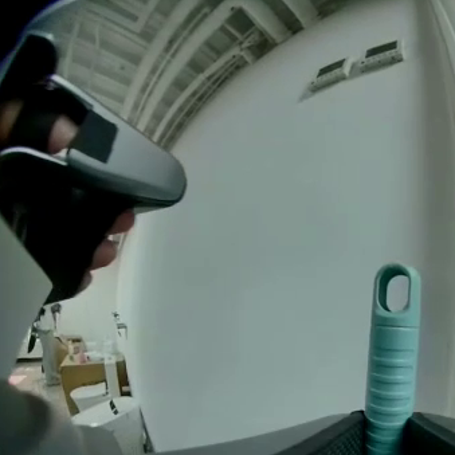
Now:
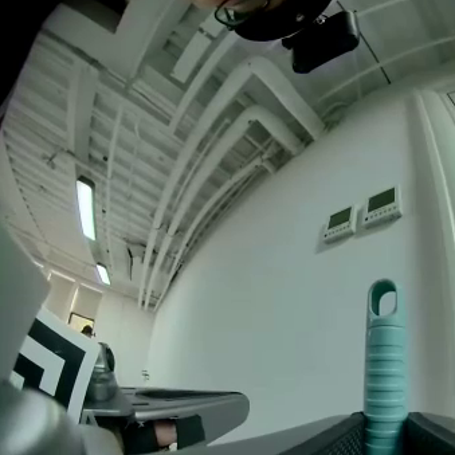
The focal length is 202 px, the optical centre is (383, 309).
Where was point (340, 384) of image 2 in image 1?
[318, 210]
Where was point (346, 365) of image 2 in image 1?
[329, 189]
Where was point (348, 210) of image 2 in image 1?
[342, 62]
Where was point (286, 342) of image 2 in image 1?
[256, 192]
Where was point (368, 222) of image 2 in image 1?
[366, 66]
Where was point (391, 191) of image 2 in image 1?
[394, 45]
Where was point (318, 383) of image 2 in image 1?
[292, 217]
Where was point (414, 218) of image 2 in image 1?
[418, 63]
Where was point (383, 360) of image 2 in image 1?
moved
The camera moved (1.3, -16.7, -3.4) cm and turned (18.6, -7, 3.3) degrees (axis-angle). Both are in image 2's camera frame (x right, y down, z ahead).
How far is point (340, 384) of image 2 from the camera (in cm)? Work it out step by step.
Same point in image 1: (318, 210)
Lens distortion: too large to triangulate
Depth ≈ 32.5 cm
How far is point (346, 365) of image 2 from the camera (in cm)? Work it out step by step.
Same point in image 1: (329, 189)
Lens distortion: too large to triangulate
Depth ≈ 33.0 cm
